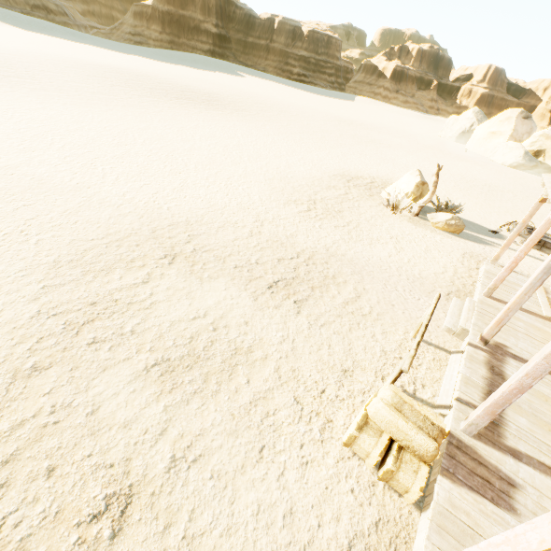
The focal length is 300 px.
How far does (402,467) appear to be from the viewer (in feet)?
13.4

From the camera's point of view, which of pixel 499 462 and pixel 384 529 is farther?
pixel 499 462

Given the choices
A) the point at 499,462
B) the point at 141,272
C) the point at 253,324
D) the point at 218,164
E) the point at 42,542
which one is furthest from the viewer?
the point at 218,164

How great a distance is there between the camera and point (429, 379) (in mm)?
6051

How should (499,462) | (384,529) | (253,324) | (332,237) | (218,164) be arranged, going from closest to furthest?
1. (384,529)
2. (499,462)
3. (253,324)
4. (332,237)
5. (218,164)

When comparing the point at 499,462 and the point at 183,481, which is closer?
the point at 183,481

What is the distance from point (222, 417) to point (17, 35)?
61.4 meters

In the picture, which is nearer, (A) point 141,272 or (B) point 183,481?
(B) point 183,481

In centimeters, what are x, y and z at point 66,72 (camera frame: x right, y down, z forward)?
(-1819, -1766, 2588)

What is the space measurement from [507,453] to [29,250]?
32.2 feet

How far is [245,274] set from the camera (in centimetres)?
761

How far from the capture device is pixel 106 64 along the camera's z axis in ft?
116

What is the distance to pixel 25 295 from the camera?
5.54 m

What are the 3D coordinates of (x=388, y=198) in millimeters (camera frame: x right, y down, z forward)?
(5562, -3811, 15056)

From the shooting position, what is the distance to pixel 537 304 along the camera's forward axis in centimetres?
865

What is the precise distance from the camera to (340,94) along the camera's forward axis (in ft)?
254

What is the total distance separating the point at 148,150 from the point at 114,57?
44260mm

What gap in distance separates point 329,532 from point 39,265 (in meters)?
7.13

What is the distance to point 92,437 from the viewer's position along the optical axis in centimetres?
389

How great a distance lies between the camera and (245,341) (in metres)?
5.81

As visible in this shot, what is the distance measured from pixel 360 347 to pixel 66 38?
75.6 m

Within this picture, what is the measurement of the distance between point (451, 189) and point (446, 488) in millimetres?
20560

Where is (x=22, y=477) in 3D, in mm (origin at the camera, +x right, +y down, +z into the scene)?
(-2976, 2381, 3395)
